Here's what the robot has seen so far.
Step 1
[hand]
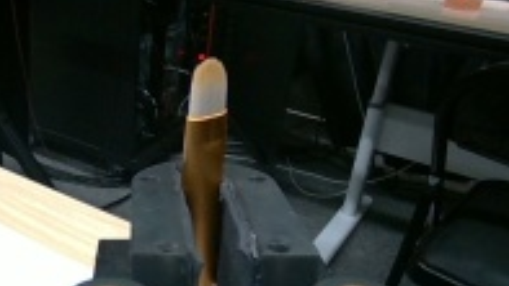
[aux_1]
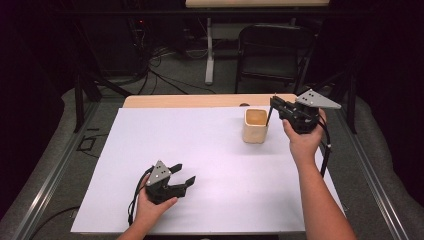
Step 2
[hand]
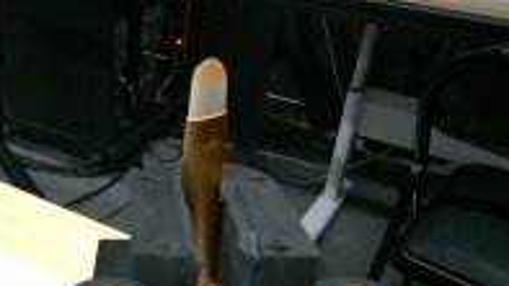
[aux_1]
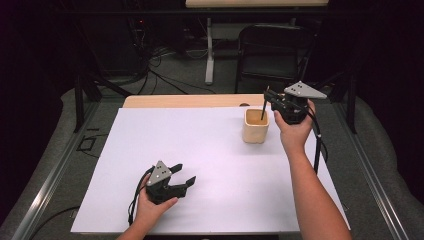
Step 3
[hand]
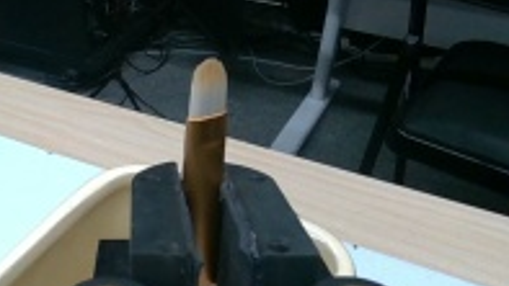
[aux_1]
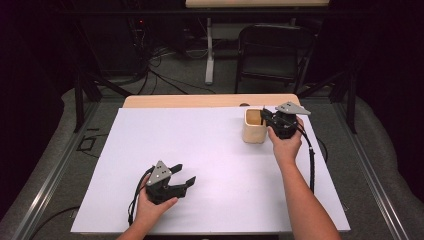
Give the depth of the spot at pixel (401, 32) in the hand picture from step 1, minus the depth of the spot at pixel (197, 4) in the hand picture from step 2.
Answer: -105 cm.
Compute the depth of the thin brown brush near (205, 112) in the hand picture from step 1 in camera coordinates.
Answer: 10 cm.
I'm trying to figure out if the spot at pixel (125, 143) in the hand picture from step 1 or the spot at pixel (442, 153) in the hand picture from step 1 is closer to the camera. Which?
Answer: The spot at pixel (442, 153) in the hand picture from step 1.
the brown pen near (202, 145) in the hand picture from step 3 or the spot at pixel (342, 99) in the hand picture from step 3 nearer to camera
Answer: The brown pen near (202, 145) in the hand picture from step 3.
